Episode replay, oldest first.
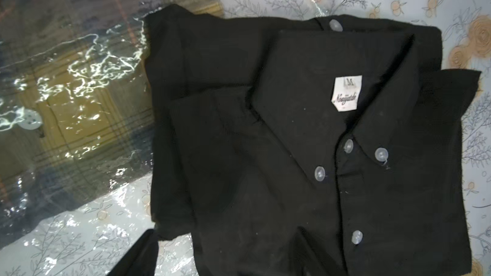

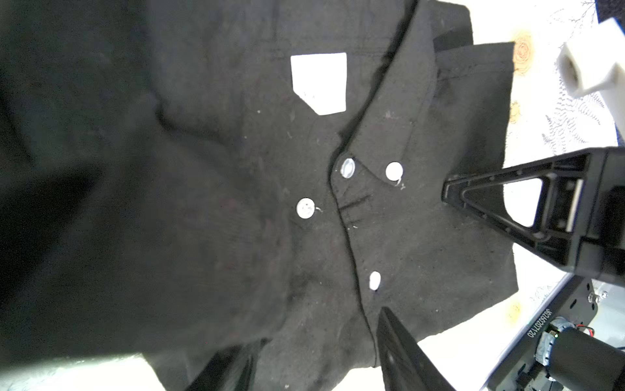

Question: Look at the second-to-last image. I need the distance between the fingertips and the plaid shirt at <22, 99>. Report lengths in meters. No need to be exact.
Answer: about 0.14 metres

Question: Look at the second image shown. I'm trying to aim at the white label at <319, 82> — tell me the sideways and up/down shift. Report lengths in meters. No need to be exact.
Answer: right 0.00 metres, then up 0.08 metres

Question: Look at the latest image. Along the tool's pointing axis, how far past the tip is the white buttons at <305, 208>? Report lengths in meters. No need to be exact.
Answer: about 0.05 metres

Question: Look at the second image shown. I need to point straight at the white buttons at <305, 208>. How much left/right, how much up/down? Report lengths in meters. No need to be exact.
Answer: left 0.01 metres, then up 0.02 metres

